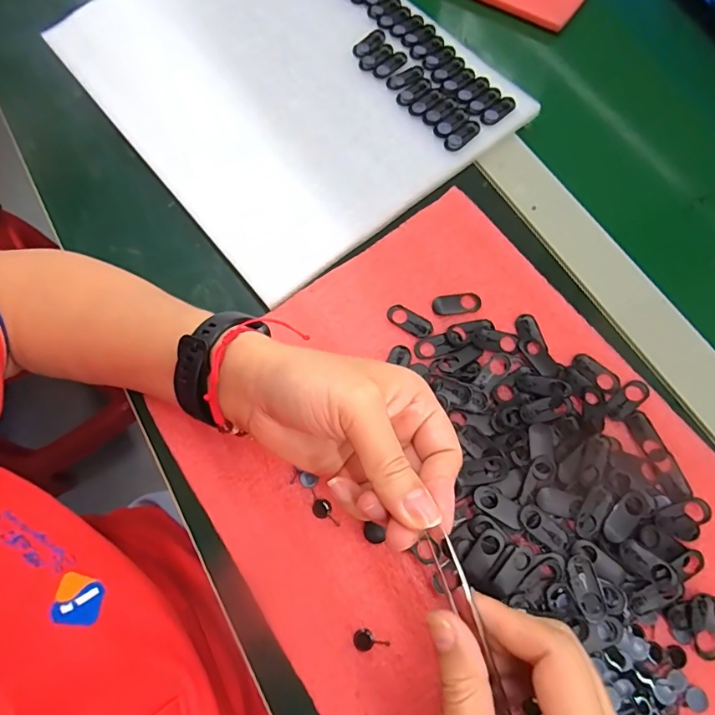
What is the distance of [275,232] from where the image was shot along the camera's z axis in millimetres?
346

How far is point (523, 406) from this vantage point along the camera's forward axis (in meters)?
0.29

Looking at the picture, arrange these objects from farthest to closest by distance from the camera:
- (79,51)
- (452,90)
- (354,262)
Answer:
(79,51) > (452,90) > (354,262)

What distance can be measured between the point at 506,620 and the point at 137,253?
13.28 inches

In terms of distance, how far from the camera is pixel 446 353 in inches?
12.21

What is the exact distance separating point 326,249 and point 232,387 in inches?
5.60

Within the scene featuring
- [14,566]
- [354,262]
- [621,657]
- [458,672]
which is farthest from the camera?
[354,262]

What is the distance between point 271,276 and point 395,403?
0.497 feet

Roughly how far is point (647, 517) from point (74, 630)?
0.960 ft

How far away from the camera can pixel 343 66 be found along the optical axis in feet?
1.30

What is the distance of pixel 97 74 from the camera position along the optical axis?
16.24 inches

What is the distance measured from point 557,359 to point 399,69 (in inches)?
10.33

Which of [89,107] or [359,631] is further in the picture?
[89,107]

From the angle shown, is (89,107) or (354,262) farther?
(89,107)

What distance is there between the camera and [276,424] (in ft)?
0.77

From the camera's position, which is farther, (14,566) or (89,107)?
(89,107)

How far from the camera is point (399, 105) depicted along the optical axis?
1.245 feet

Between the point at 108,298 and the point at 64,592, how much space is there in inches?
6.10

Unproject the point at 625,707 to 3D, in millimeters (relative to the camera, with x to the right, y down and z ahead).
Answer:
(135, 176, 238)

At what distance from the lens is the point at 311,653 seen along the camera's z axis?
0.845ft

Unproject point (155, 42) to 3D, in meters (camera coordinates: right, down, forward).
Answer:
(-0.172, -0.268, 0.418)

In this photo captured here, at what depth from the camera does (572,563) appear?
0.26 meters

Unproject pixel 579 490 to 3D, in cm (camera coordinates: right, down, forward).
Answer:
(12.6, 7.5, 27.0)
